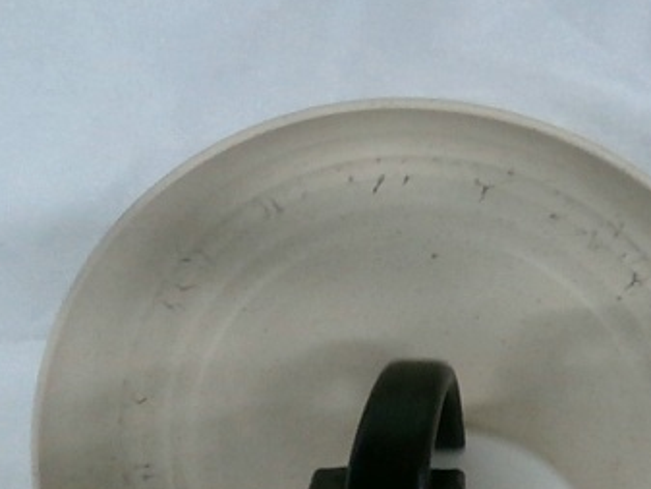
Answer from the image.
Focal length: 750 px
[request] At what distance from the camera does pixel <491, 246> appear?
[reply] 21.5 cm
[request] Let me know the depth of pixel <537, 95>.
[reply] 21.1 cm
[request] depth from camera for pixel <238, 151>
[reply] 22.0 cm
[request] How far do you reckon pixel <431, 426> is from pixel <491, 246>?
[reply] 7.9 cm
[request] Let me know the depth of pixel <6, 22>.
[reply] 24.8 cm
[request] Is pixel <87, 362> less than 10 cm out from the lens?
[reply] no
